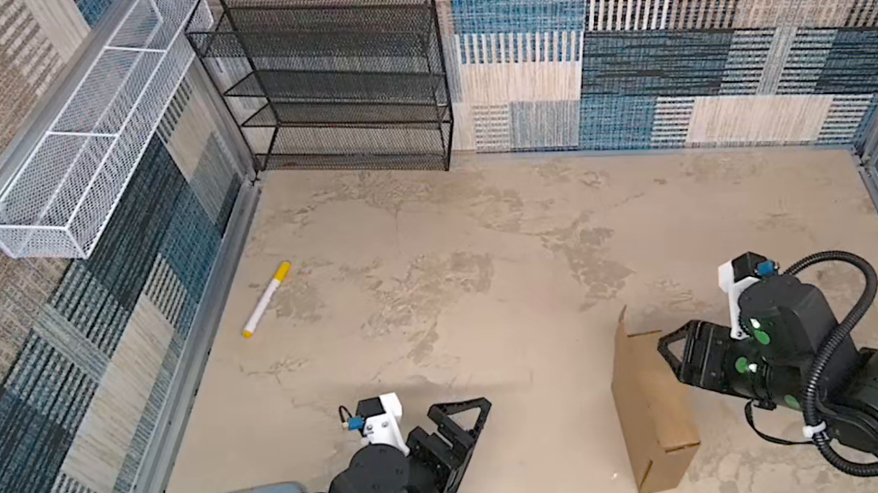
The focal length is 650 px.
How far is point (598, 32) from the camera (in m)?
1.093
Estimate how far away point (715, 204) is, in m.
1.169
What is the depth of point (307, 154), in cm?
124.1
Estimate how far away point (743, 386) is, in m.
0.630
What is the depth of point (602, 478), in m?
0.859
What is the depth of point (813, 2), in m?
1.057
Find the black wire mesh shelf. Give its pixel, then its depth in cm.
(321, 72), 112.6 cm
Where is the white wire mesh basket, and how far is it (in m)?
(65, 195), 0.718 m
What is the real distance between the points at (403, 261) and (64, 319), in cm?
46.1
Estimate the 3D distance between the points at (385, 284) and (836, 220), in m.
0.796
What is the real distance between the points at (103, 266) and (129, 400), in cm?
19.1
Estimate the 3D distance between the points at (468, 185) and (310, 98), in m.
0.321
